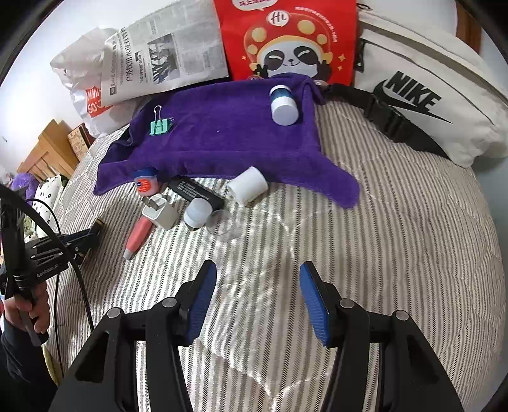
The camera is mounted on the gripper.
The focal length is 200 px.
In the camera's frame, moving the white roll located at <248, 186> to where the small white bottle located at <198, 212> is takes 46 millimetres to the left, 25 millimetres down and 6 millimetres back.
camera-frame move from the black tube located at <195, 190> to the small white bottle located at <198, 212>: 15 millimetres to the right, 25 millimetres down and 32 millimetres back
